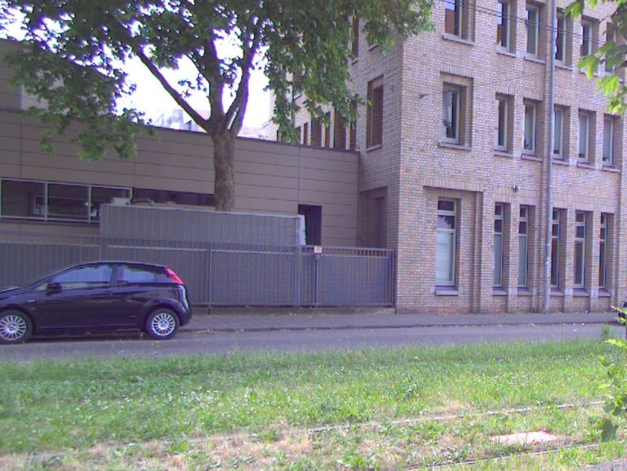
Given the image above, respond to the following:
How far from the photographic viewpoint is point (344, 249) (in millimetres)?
20778

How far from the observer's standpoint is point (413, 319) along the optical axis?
18.3 metres

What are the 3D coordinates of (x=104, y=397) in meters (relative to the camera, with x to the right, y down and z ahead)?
(-1.92, 1.48, 6.96)

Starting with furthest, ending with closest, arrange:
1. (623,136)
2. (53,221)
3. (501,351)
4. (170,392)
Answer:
(623,136)
(53,221)
(501,351)
(170,392)

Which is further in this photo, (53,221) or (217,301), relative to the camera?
(53,221)

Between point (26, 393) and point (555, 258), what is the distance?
2002 cm

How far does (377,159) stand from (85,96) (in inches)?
383

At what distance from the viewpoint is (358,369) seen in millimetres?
9062

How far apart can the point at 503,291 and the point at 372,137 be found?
264 inches

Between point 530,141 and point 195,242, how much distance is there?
11979 mm

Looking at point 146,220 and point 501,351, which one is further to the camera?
point 146,220

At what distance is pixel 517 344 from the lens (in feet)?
38.1

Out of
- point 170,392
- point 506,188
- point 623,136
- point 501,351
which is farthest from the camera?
point 623,136

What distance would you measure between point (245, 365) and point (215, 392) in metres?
2.06

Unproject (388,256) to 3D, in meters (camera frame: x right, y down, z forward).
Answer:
(2.31, 0.61, 21.24)

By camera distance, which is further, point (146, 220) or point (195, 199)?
point (195, 199)

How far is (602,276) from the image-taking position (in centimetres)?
2446

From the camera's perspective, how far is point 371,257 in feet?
69.3

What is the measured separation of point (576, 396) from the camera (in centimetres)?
702

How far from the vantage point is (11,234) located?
20.7 m

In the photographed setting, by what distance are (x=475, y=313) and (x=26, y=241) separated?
1176 centimetres

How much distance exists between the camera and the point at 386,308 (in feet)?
68.4

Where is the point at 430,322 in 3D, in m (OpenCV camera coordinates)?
(3.07, 2.18, 17.91)
